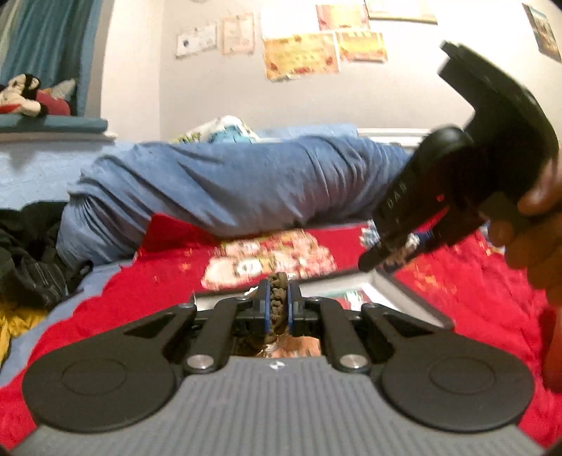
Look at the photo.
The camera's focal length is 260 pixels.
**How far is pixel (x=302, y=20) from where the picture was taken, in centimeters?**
Around 108.1 centimeters.

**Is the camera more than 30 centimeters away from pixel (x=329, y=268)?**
Yep.

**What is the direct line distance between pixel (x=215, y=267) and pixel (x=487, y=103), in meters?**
Around 0.562 meters.

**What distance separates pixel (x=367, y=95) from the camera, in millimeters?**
Around 1132 millimeters.

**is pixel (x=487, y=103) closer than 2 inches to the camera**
Nope.

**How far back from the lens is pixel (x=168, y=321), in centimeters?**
Around 8.4 centimeters.

